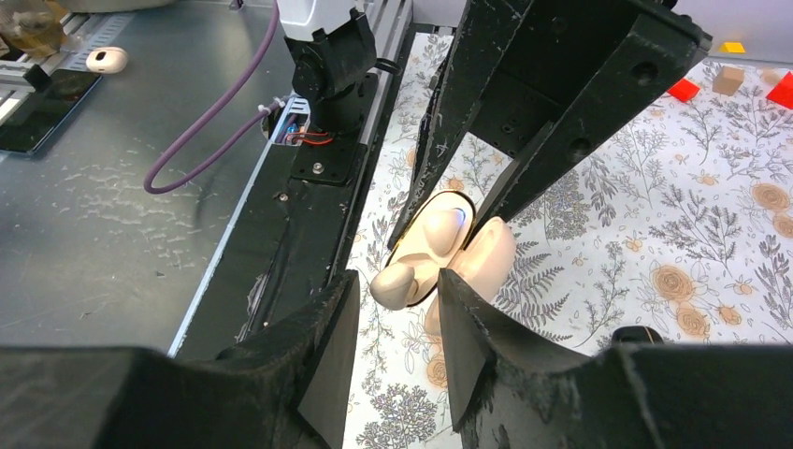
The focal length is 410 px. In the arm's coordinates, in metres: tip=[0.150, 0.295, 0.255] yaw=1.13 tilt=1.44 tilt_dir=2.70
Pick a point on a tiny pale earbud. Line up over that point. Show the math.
Tiny pale earbud: at (392, 285)
Going straight down, the gripper lands at: (398, 278)
Offset right in the image: about -0.001 m
Offset up in the image: about -0.004 m
Image right, in the arm's axes = (cos(yaw), sin(yaw)) = (cos(1.13), sin(1.13)) = (0.427, 0.904)
Image up, in the arm's axes = (-sin(yaw), cos(yaw)) = (-0.904, 0.427)
Move = offset right * image right + offset up * image up = -0.001 * (0.427, 0.904) + (-0.004) * (-0.904, 0.427) = (0.003, -0.003) m
New position = tip + move = (0.150, 0.295) + (0.003, -0.003) = (0.153, 0.292) m
Length of the move = sqrt(0.003^2 + (-0.003)^2) = 0.004 m
Lined up already (within 0.02 m)? 0.004 < 0.02, so yes
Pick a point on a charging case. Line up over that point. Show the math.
Charging case: at (436, 245)
Going straight down, the gripper lands at: (398, 278)
Offset right in the image: about 0.015 m
Offset up in the image: about 0.014 m
Image right, in the arm's axes = (cos(yaw), sin(yaw)) = (cos(1.13), sin(1.13)) = (0.427, 0.904)
Image up, in the arm's axes = (-sin(yaw), cos(yaw)) = (-0.904, 0.427)
Move = offset right * image right + offset up * image up = 0.015 * (0.427, 0.904) + 0.014 * (-0.904, 0.427) = (-0.006, 0.020) m
New position = tip + move = (0.150, 0.295) + (-0.006, 0.020) = (0.144, 0.315) m
Length of the move = sqrt((-0.006)^2 + 0.020^2) = 0.021 m
Lined up already (within 0.02 m)? 0.021 >= 0.02, so no
